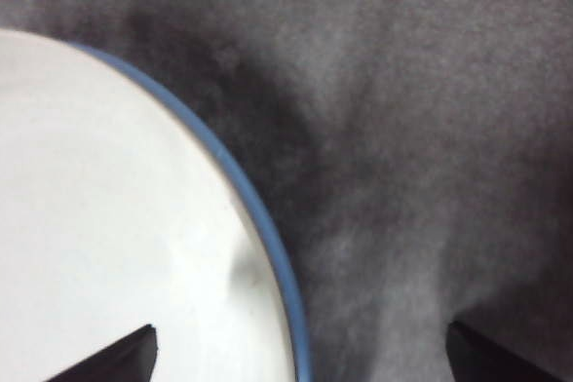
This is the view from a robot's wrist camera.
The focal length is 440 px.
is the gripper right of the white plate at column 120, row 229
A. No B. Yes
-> B.
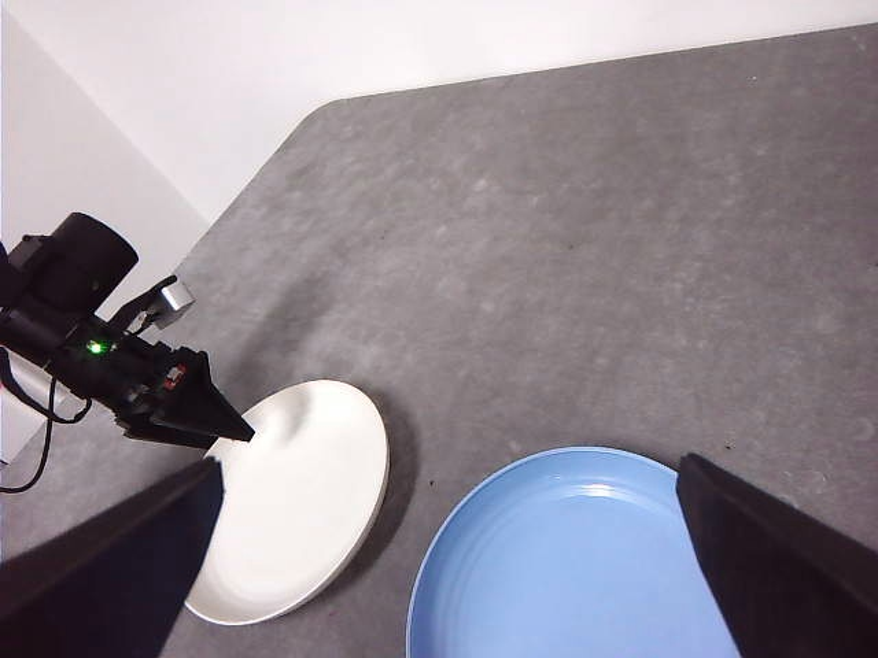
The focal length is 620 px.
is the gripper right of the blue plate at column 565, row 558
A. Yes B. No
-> B.
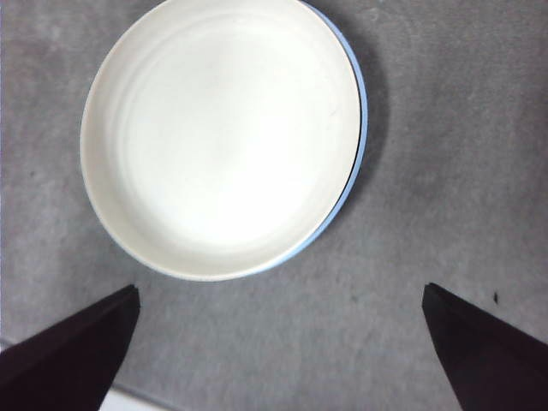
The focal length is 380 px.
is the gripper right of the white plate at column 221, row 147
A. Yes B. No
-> A.
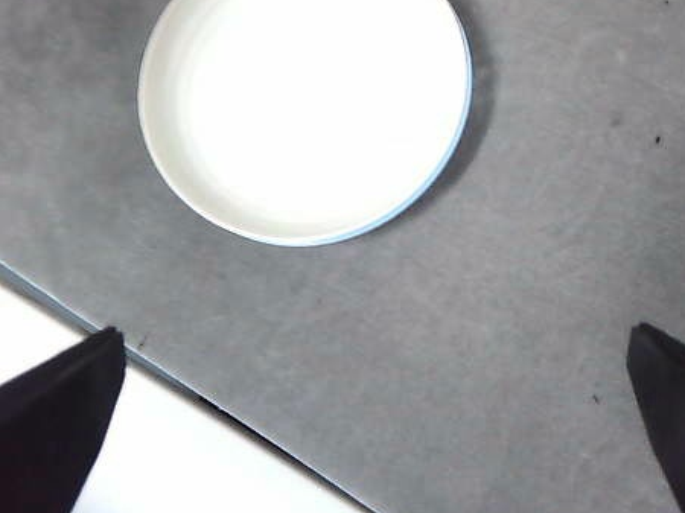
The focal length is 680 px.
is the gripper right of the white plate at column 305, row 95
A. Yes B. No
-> A.
